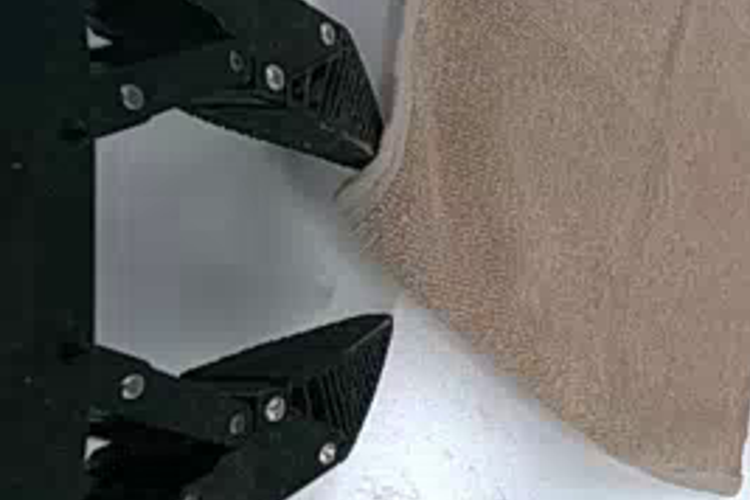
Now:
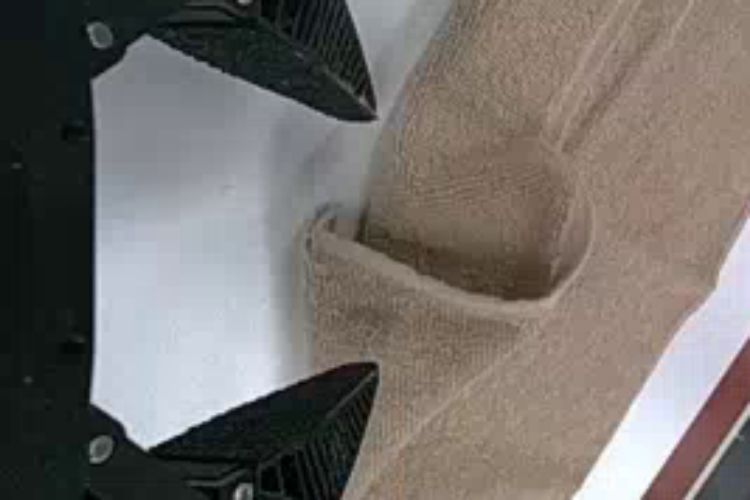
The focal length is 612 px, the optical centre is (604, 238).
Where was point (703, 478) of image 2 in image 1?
out of view
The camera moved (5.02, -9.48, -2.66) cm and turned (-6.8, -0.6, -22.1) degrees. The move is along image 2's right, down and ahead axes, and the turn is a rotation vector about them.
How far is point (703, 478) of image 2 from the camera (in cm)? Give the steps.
In image 1: out of view, so can't triangulate
Estimated depth ≈ 287.7 cm
